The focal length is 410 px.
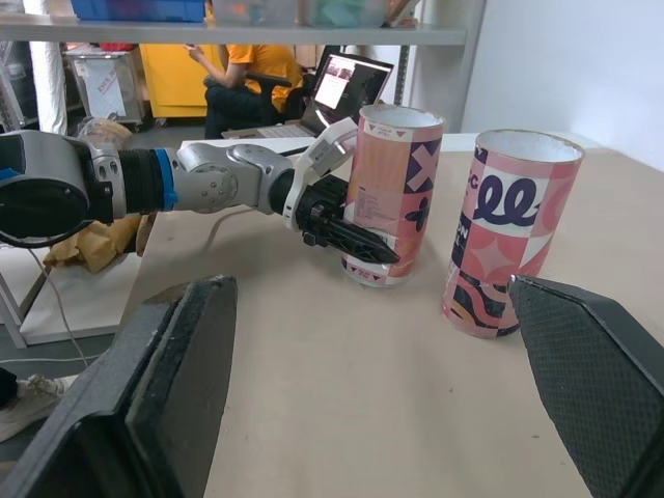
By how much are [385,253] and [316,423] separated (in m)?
0.144

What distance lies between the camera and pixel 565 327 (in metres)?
0.080

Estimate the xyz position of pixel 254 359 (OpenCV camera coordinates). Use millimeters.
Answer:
(-53, 72, 269)

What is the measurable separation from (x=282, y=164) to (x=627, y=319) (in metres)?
0.348

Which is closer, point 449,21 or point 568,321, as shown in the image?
point 568,321

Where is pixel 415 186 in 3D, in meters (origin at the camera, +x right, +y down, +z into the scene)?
(0.060, -0.048, 0.300)

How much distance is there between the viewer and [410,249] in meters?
0.331

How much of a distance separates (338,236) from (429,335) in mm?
107

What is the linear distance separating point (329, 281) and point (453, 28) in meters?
0.971

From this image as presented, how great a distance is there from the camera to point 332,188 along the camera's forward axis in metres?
0.363

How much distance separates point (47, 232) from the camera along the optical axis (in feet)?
0.986

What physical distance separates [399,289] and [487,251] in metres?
0.092

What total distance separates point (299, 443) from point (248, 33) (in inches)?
35.80

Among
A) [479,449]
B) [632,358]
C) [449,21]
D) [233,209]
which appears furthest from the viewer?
[449,21]

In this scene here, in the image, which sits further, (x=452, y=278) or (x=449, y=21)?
(x=449, y=21)

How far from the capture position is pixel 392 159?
0.288 meters

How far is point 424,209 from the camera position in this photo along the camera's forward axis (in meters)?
0.318

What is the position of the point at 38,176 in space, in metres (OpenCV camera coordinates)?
(-0.204, -0.051, 0.275)

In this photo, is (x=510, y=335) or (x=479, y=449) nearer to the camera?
(x=479, y=449)

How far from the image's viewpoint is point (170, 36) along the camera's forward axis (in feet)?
2.847

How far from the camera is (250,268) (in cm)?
35.0

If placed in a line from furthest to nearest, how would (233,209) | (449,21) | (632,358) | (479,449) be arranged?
1. (449,21)
2. (233,209)
3. (479,449)
4. (632,358)

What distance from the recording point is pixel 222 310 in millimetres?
88
